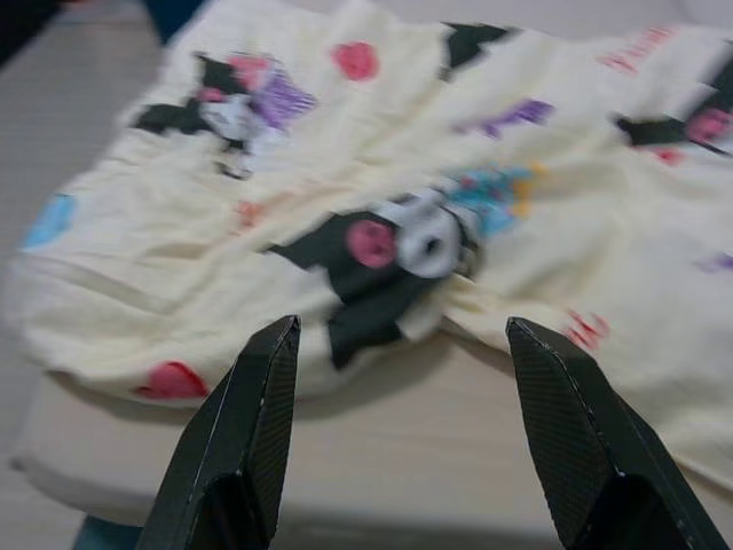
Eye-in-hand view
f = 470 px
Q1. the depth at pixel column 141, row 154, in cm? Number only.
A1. 58.7

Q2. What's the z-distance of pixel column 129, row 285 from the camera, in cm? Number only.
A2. 44.1

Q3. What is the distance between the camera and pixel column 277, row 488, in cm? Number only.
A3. 8.0

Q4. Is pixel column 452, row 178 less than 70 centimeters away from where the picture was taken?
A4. yes

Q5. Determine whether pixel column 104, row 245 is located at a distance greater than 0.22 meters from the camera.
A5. yes

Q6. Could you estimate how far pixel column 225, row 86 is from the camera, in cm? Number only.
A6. 64.1

